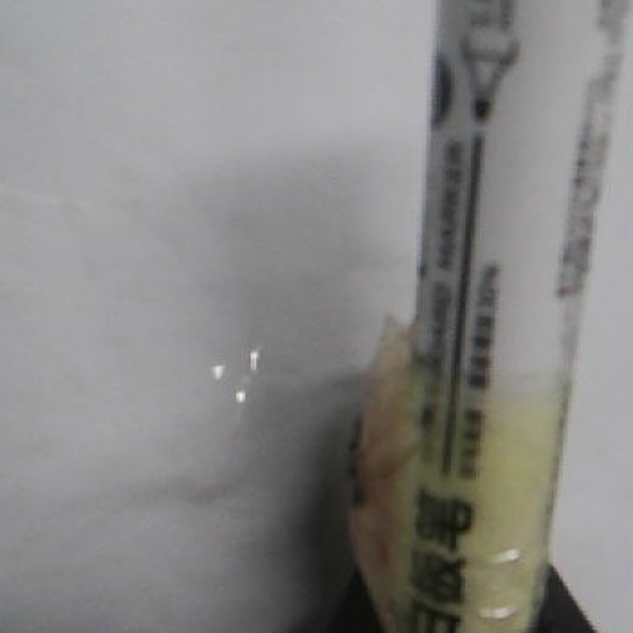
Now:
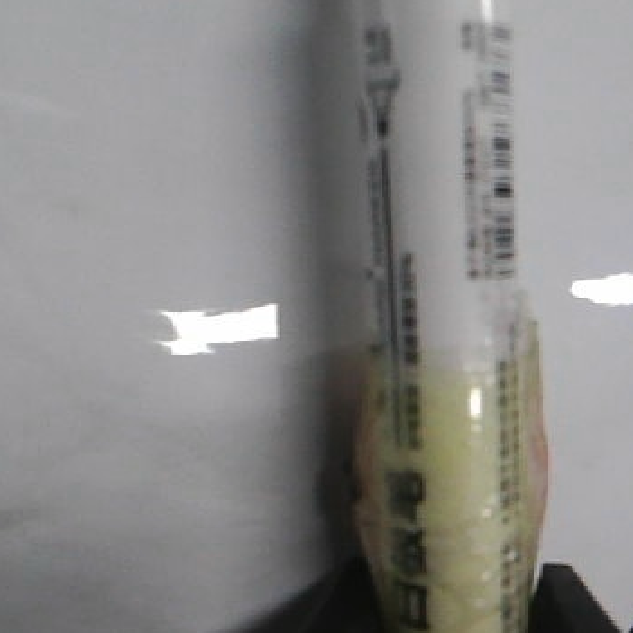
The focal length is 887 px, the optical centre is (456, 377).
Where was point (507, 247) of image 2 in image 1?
moved
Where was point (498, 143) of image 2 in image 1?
moved
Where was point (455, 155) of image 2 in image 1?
moved
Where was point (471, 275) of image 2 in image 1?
moved
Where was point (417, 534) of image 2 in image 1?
moved
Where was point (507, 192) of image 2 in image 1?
moved
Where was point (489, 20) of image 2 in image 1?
moved
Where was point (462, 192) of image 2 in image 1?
moved
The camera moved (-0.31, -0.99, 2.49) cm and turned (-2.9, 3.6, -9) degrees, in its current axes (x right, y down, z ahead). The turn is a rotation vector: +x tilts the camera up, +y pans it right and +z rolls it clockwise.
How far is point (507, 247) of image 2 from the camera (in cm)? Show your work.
In image 1: it moved, so can't triangulate
Estimated depth ≈ 9.4 cm
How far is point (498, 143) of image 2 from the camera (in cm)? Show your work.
In image 1: it moved, so can't triangulate
Estimated depth ≈ 9.2 cm
